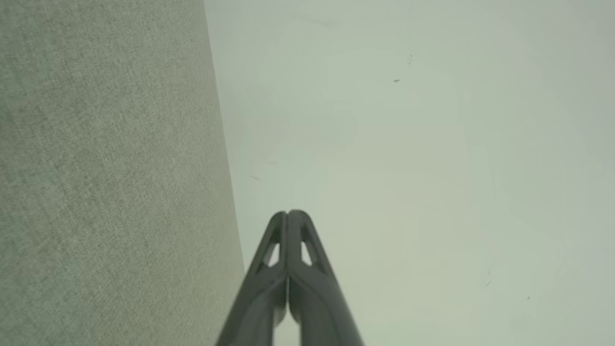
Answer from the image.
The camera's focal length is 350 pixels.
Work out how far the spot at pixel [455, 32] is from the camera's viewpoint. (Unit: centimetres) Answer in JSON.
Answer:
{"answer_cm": 48.5}
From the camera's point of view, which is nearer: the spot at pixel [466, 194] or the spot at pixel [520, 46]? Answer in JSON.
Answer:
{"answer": "spot at pixel [520, 46]"}
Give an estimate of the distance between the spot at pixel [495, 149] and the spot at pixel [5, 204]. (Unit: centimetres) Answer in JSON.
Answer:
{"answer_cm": 57.0}
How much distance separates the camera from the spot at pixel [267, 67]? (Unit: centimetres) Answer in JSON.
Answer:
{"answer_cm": 51.9}
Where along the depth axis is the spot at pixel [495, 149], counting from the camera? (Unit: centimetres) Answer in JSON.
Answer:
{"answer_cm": 53.1}
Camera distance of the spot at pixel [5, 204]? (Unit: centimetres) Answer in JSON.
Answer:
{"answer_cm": 13.8}
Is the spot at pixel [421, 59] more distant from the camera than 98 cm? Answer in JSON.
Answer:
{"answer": false}
